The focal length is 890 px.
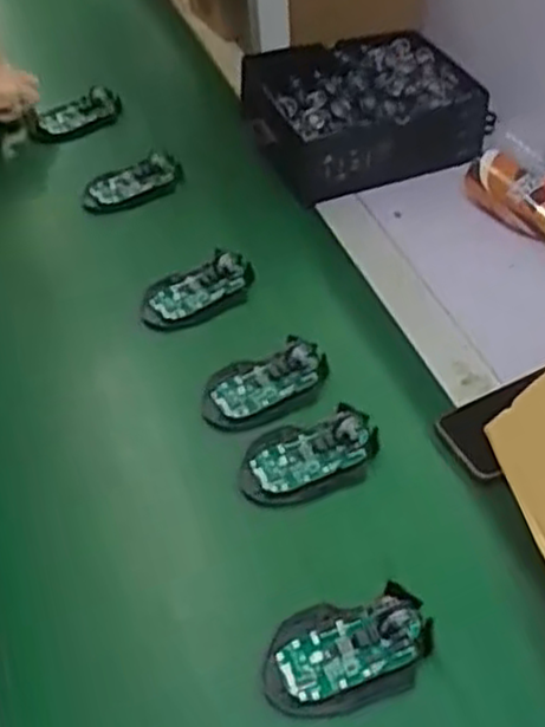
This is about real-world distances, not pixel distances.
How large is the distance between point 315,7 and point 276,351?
1.715 feet

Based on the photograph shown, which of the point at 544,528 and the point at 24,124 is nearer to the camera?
the point at 544,528

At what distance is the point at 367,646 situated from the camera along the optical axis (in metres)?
0.603

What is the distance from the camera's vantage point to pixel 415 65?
0.991 m

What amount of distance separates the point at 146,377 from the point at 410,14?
655 millimetres

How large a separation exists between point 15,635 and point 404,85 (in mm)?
678

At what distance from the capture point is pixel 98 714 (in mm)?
671

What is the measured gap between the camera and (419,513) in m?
0.683

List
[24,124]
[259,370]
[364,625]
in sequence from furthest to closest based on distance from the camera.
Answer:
[24,124], [259,370], [364,625]

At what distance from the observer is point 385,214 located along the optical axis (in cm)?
93.5

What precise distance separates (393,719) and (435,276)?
42.4 cm

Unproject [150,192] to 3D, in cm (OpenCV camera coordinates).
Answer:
(-13.5, -19.2, 99.9)

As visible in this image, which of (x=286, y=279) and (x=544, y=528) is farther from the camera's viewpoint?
(x=286, y=279)

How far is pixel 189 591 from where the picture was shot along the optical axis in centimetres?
67.6

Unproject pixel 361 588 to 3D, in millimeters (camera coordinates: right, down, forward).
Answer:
(67, 168, 674)

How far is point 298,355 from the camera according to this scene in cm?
78.1

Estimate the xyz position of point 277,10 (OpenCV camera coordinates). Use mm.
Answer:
(5, -426, 1051)

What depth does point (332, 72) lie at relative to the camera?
3.343 ft

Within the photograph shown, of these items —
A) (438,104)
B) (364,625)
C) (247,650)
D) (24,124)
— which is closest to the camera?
(364,625)

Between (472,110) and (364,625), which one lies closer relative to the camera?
(364,625)

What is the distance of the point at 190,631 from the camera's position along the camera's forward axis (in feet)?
2.214

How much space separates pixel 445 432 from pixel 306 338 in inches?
6.19

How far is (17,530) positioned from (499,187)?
55.5 cm
